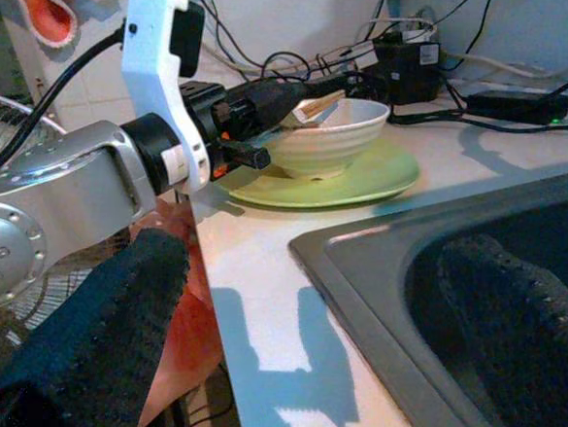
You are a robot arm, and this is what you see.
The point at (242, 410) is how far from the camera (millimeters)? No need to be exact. The point at (242, 410) sits about 172 millimetres away.
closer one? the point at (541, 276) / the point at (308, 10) The nearer one is the point at (541, 276).
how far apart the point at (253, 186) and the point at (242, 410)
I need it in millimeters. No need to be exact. I'd say 253 millimetres.
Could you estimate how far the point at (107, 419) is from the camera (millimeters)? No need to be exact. About 67 millimetres from the camera.
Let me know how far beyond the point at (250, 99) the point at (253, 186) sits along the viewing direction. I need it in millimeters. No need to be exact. Just about 112 millimetres.
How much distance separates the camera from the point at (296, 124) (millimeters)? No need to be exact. 330 millimetres.
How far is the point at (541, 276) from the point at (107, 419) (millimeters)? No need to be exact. I'd say 82 millimetres.
